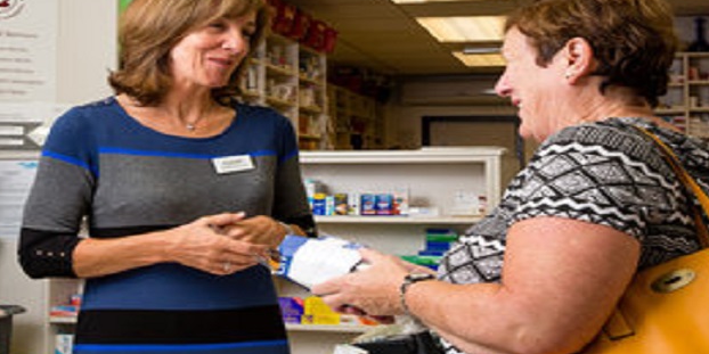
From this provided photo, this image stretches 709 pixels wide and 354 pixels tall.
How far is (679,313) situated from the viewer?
1250 mm

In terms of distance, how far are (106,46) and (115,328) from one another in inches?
136

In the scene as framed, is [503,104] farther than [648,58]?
Yes

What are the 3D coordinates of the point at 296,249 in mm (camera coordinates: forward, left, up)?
(1679, 98, -124)

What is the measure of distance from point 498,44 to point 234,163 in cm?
1092

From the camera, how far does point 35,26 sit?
17.0ft

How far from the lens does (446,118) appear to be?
1651cm

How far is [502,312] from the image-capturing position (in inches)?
50.6

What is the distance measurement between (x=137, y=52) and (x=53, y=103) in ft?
10.2

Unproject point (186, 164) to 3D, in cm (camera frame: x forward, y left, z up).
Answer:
(219, 38, 3)

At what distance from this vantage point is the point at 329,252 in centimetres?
162

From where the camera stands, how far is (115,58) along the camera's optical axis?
5.26 meters

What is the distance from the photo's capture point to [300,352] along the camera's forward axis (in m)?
5.13

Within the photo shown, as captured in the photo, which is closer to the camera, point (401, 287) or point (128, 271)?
point (401, 287)

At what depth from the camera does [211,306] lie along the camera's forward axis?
6.93ft

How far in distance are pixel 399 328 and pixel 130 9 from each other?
990mm

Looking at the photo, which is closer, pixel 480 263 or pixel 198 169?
pixel 480 263

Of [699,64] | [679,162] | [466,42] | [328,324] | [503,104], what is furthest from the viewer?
[503,104]

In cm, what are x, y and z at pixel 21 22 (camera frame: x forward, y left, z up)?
(513, 178, 83)

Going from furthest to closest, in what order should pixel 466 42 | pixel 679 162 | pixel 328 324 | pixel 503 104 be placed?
pixel 503 104, pixel 466 42, pixel 328 324, pixel 679 162

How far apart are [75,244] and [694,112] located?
887 centimetres

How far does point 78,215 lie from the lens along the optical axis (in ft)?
6.95

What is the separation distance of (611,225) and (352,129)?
1218 cm
